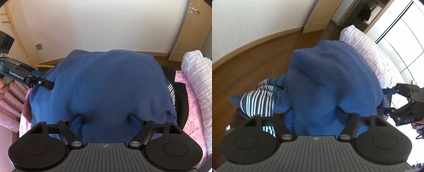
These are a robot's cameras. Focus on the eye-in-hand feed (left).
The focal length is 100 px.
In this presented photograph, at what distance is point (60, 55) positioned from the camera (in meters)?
1.202

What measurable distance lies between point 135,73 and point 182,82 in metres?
0.322

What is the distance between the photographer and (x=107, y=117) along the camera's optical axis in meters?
0.129

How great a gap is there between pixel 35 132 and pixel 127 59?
177 millimetres

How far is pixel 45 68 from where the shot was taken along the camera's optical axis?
1.203m

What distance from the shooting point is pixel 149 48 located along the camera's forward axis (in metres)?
1.194

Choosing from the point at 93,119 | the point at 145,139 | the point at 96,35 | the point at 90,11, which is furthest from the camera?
the point at 96,35

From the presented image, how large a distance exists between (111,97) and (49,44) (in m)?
1.288

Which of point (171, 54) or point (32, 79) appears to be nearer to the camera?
point (32, 79)

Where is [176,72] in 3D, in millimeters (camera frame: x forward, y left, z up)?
(387, -353, 101)

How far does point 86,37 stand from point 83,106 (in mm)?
1142

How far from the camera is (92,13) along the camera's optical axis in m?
0.783

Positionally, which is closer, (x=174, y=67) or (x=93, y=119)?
(x=93, y=119)

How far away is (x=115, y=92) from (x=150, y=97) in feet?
0.209

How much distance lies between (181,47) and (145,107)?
1442 mm

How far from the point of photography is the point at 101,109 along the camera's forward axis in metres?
0.133

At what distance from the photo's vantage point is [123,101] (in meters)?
0.147

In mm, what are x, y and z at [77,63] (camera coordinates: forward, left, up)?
(176, 50, 56)

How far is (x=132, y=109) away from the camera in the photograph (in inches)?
5.58

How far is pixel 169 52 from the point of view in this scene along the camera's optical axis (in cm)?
118.0

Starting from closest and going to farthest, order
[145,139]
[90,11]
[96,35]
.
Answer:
[145,139], [90,11], [96,35]

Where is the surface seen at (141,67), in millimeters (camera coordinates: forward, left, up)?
(174, -70, 49)
